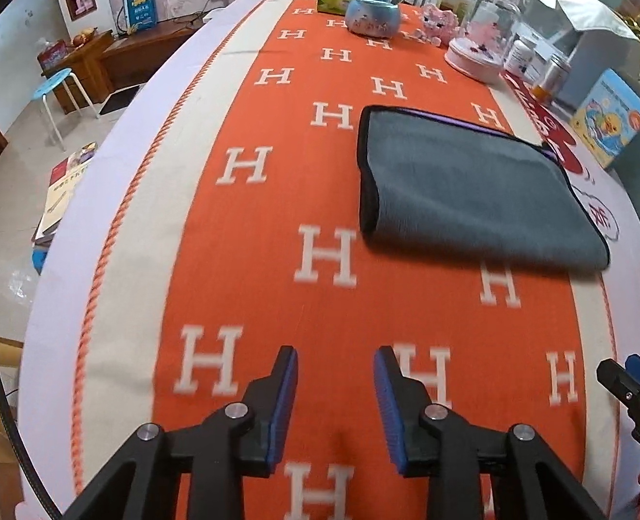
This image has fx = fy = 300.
> Quick one: depth of the spot at (279,126)? Report lengths in centimetres. Round it. Digits only.
29
> Find a gray towel and give the pixel.
(469,195)
> farther from camera: the spot at (366,131) than the spot at (536,378)?
Yes
